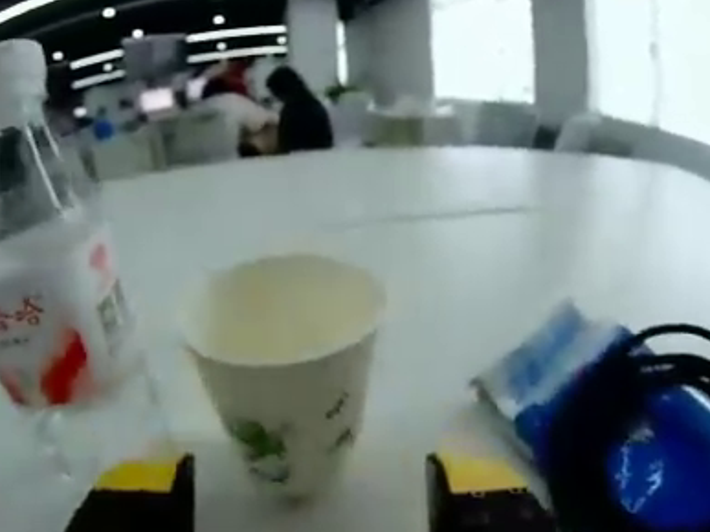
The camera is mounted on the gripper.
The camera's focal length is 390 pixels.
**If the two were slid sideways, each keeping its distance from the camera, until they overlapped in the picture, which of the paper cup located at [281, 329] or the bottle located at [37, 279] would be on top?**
the bottle

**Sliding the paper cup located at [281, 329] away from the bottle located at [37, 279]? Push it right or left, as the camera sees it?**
right

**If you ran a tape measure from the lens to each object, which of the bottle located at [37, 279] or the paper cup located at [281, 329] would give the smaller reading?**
the bottle

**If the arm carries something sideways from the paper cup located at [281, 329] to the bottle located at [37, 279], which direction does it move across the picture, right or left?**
left

